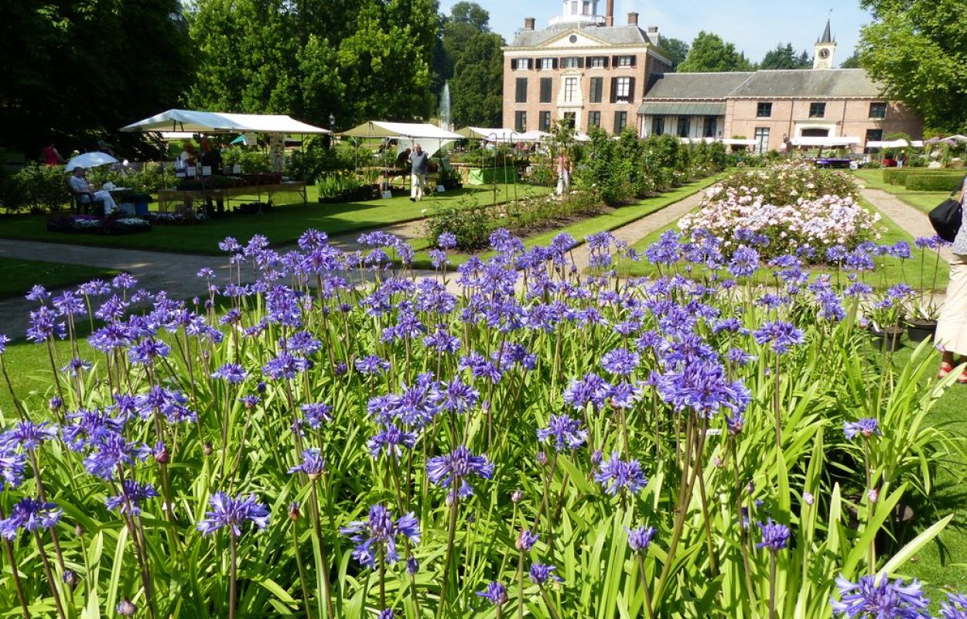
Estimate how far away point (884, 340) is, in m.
6.574
